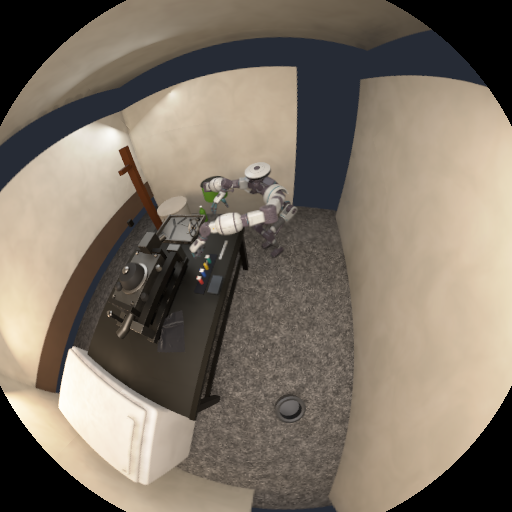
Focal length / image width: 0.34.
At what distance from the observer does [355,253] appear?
190.5 cm

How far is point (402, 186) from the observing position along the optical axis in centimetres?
91.6

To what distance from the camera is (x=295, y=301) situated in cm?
195.0

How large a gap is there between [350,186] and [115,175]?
3.575 metres

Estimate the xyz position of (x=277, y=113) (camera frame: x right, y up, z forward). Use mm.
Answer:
(263, 1745, 1603)

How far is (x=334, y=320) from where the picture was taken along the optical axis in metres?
1.751

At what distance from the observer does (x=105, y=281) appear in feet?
7.468

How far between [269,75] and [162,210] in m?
2.406

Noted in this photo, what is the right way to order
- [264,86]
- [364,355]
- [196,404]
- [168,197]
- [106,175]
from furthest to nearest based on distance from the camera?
[168,197]
[106,175]
[264,86]
[364,355]
[196,404]

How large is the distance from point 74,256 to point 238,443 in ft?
9.568

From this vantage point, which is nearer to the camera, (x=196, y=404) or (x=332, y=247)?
(x=196, y=404)

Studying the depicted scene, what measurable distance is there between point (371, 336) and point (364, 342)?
148 mm

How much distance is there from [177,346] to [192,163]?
2497 millimetres

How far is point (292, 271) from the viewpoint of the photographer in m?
2.214

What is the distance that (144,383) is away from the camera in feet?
2.708

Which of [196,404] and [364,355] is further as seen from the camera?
[364,355]

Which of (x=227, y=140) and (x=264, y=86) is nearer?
(x=264, y=86)

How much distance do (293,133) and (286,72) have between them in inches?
33.07

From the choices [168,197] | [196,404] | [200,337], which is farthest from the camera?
[168,197]

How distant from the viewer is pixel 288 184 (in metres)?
2.410

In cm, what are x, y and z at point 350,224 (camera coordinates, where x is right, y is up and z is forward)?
(130.2, 43.4, 211.4)

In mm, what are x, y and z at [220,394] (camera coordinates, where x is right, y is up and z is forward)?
(-359, -1400, 1331)

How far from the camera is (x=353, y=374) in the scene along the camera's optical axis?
1.327 metres
